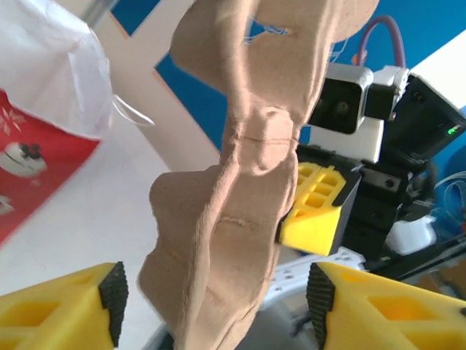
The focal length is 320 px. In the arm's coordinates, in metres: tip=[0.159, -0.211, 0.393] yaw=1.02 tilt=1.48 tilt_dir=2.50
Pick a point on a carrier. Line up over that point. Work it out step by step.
Carrier: pixel (250, 169)
Spot straight below the gripper: below the picture
Gap right in the picture ≈ 0.001 m
Gap up in the picture ≈ 0.039 m
Picture right, in the arm's axes = (cos(yaw), sin(yaw)) = (cos(1.02), sin(1.02)) = (0.523, 0.852)
Picture up, in the arm's axes = (-sin(yaw), cos(yaw)) = (-0.852, 0.523)
Move = gap right * picture right + gap up * picture up = 0.001 * (0.523, 0.852) + 0.039 * (-0.852, 0.523) = (-0.033, 0.021) m
Goal = tip + move = (0.159, -0.211) + (-0.033, 0.021) = (0.126, -0.190) m
Length of the move = sqrt((-0.033)^2 + 0.021^2) = 0.039 m
Already lined up (within 0.02 m)? 0.039 >= 0.02, so no
